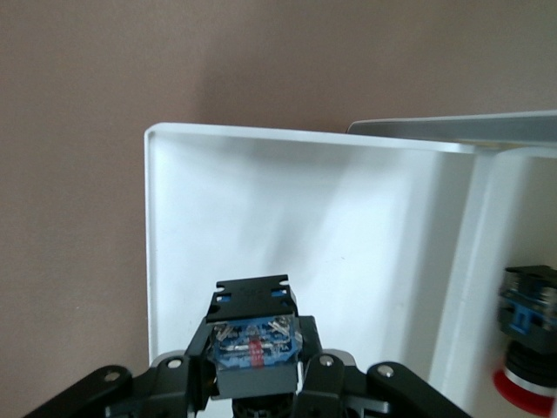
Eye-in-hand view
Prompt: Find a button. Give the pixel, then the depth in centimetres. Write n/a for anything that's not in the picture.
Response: (255, 344), 12.5 centimetres

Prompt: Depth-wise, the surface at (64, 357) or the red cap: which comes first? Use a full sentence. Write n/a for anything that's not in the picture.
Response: Comparing how far the surface at (64, 357) and the red cap are from the camera, the nearer is the red cap.

